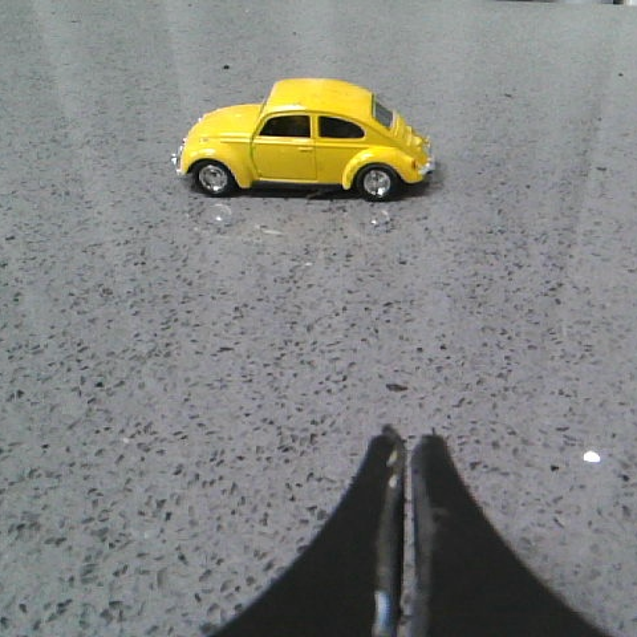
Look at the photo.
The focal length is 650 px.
Which way is the yellow beetle, left or right of the gripper jaws?
Left
Along the approach direction, how far is the yellow beetle past the fingertips (mm)?
Around 175 millimetres
In the eye-in-hand camera, how far vertically is the yellow beetle from the gripper's approach line (mm)?
Up 44 millimetres
